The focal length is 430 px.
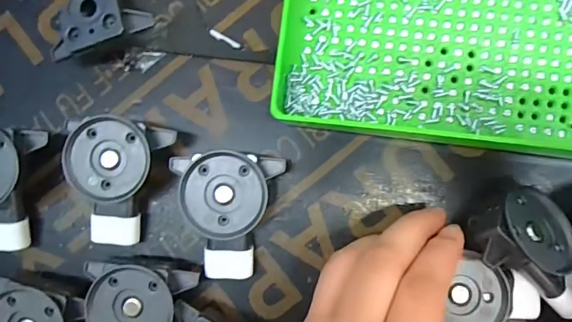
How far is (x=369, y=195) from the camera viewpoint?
0.760 ft

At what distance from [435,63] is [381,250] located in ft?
0.33

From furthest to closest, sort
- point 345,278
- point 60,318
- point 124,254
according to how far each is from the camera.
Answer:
point 124,254, point 60,318, point 345,278

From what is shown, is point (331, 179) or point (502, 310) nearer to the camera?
point (502, 310)

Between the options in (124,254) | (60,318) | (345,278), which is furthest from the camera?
(124,254)

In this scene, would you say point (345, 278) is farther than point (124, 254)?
No

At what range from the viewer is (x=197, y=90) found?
0.24 metres

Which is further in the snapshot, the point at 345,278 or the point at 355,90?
the point at 355,90

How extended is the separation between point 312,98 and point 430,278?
4.06 inches

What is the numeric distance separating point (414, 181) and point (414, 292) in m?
0.07

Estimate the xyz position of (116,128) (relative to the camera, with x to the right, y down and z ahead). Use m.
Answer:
(-0.084, -0.016, 0.211)

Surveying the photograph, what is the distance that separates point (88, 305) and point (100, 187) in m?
0.06

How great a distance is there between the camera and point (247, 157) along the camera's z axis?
0.683ft

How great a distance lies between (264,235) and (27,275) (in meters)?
0.13

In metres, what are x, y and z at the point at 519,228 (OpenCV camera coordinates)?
(0.107, 0.031, 0.195)

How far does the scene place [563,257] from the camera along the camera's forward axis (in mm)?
198

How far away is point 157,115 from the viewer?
23.7cm

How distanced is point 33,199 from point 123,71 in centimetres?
8.6

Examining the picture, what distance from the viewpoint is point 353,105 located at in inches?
8.58

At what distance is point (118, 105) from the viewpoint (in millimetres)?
237

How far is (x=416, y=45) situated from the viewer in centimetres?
22.1

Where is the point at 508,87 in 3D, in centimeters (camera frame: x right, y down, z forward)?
(11.4, -3.7, 21.7)

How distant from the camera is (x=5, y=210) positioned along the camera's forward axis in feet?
0.73
